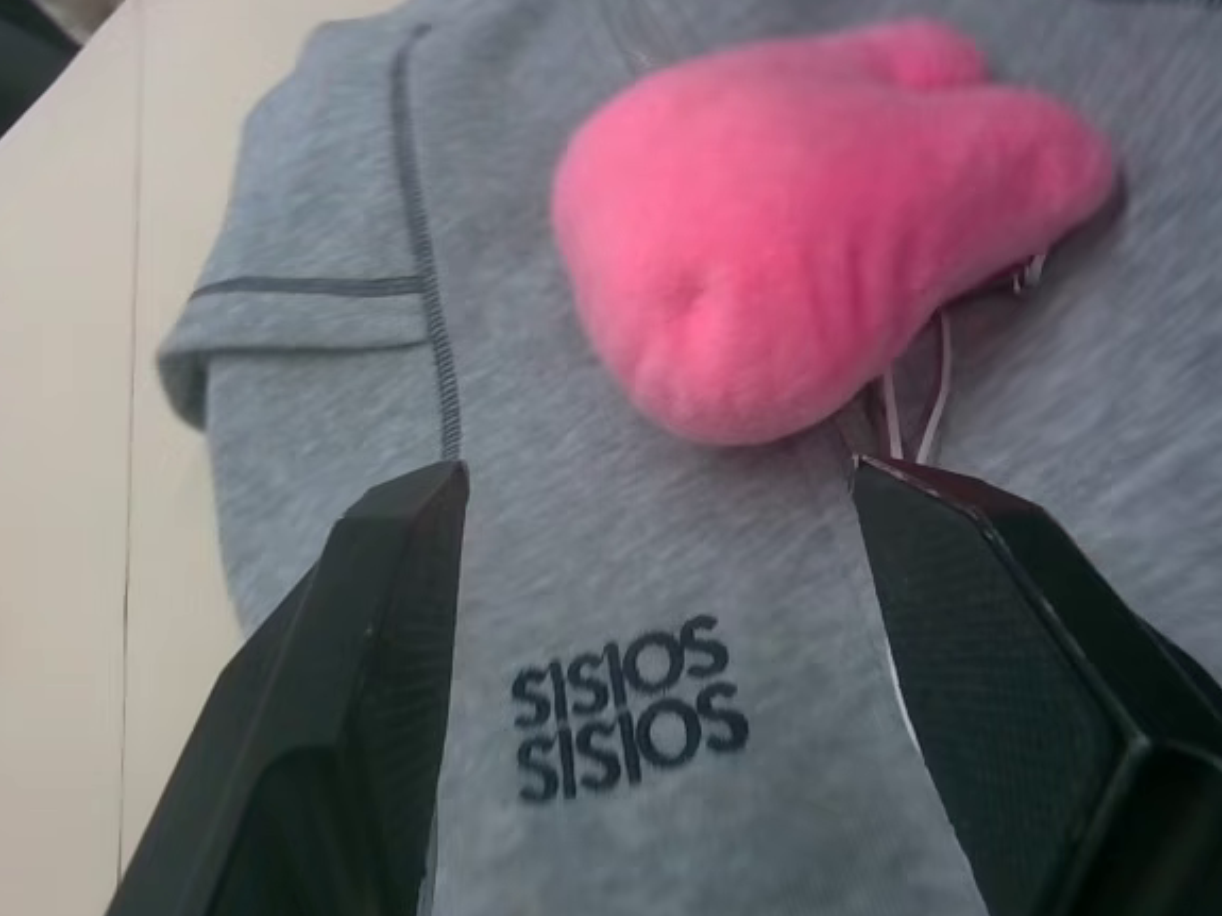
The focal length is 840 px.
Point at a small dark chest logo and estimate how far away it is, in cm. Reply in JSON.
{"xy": [606, 717], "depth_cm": 14.2}
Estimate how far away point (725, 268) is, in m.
0.116
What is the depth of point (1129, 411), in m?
0.121
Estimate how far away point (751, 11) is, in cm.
19.8
